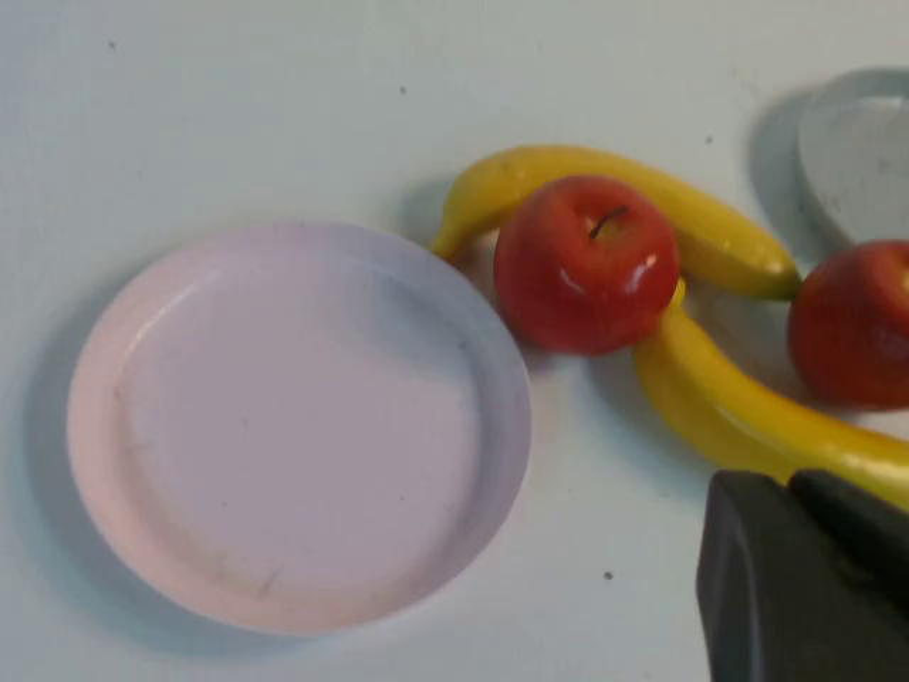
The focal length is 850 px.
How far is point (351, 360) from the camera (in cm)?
37.2
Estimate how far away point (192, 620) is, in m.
0.316
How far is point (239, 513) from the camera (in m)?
0.334
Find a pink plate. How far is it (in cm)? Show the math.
Location: (298, 425)
Edges: (67, 429), (531, 429)
Span in the image = 531 - 67 = 464 px
Real span ≈ 18.4 cm
Depth = focal length × real span / span in the image = 850 × 18.4 / 464 = 33.7 cm
